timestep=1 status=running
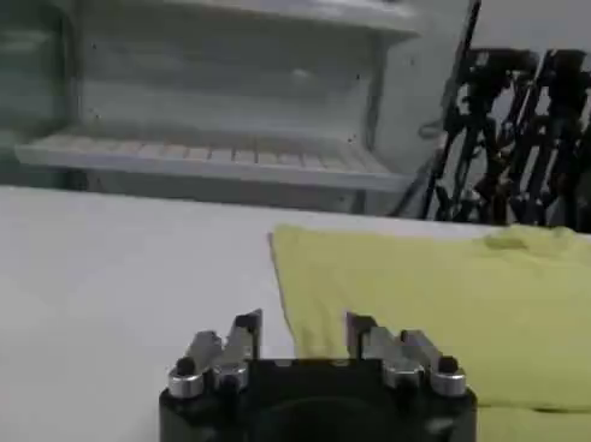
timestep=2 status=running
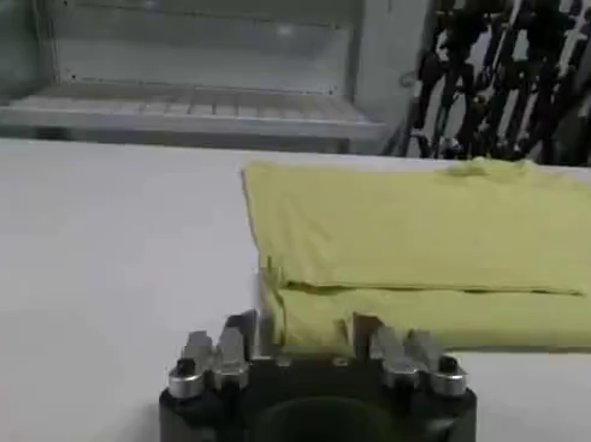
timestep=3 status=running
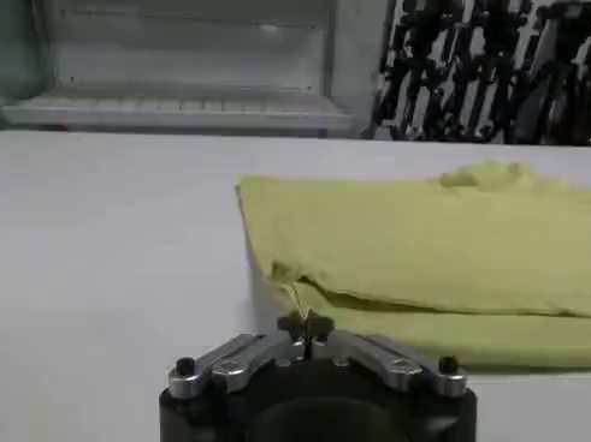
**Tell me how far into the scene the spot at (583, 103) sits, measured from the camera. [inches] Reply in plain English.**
Estimated at 52.7 in.

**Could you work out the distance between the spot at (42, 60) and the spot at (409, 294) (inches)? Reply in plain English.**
My estimate is 54.5 in.

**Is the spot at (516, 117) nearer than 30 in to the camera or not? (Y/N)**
N.

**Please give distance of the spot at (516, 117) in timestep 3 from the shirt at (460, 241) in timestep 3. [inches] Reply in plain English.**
Looks like 56.5 in.

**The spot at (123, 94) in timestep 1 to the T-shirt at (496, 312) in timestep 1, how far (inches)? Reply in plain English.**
Best guess: 46.2 in.

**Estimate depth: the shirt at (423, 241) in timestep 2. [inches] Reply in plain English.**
It's roughly 13.4 in from the lens.

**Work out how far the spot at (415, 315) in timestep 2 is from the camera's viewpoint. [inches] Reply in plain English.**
Estimated at 9.6 in.

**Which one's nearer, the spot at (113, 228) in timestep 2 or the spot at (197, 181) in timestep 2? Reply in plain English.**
The spot at (113, 228) in timestep 2 is closest.

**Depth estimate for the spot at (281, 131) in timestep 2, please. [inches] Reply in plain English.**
That's 37.9 in.

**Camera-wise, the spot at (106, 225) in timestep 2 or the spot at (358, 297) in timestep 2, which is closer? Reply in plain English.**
The spot at (358, 297) in timestep 2 is closer to the camera.

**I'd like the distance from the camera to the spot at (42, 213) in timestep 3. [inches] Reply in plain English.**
The camera is 14.3 in from the spot at (42, 213) in timestep 3.

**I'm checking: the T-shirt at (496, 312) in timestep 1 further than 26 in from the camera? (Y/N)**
N.

